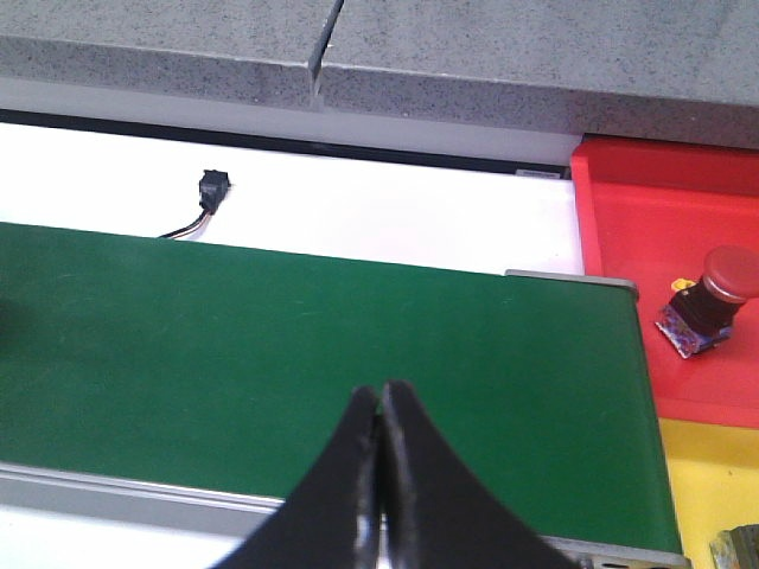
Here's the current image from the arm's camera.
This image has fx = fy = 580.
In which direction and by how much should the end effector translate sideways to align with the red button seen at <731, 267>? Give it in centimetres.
right 20.7 cm

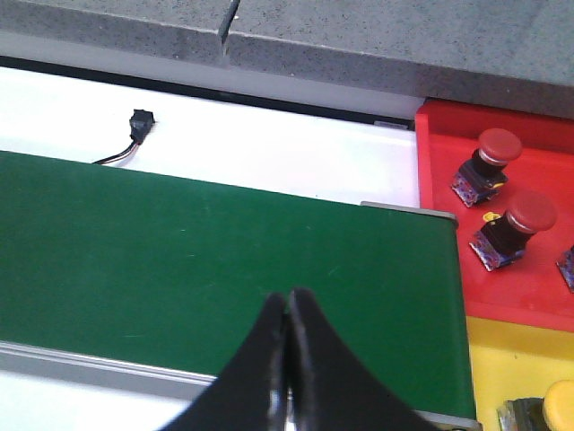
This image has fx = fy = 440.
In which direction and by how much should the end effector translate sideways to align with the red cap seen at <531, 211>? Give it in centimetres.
right 19.0 cm

